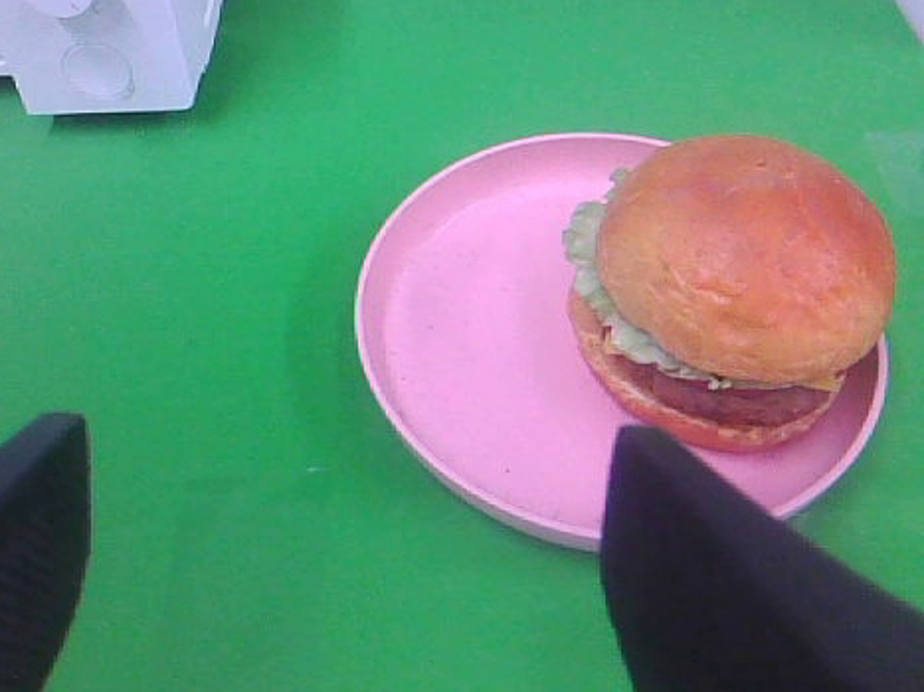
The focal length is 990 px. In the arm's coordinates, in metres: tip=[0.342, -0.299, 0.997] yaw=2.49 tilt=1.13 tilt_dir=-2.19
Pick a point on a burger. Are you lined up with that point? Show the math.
Burger: pixel (731, 287)
Spot straight below the gripper: below the image
Gap right in the image ≈ 0.122 m
Gap up in the image ≈ 0.156 m
Image right, in the arm's axes = (cos(yaw), sin(yaw)) = (cos(2.49), sin(2.49)) = (-0.795, 0.606)
Image up, in the arm's axes = (-sin(yaw), cos(yaw)) = (-0.606, -0.795)
Move = gap right * image right + gap up * image up = 0.122 * (-0.795, 0.606) + 0.156 * (-0.606, -0.795) = (-0.192, -0.050) m
New position = tip + move = (0.342, -0.299) + (-0.192, -0.050) = (0.150, -0.349) m
Distance to move = sqrt((-0.192)^2 + (-0.050)^2) = 0.198 m
Lined up (within 0.02 m)? 0.198 >= 0.02, so no
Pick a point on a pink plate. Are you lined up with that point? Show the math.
Pink plate: pixel (483, 337)
Spot straight below the gripper: below the image
Gap right in the image ≈ 0.047 m
Gap up in the image ≈ 0.203 m
Image right, in the arm's axes = (cos(yaw), sin(yaw)) = (cos(2.49), sin(2.49)) = (-0.795, 0.606)
Image up, in the arm's axes = (-sin(yaw), cos(yaw)) = (-0.606, -0.795)
Move = gap right * image right + gap up * image up = 0.047 * (-0.795, 0.606) + 0.203 * (-0.606, -0.795) = (-0.160, -0.133) m
New position = tip + move = (0.342, -0.299) + (-0.160, -0.133) = (0.182, -0.432) m
Distance to move = sqrt((-0.160)^2 + (-0.133)^2) = 0.208 m
Lined up (within 0.02 m)? 0.208 >= 0.02, so no
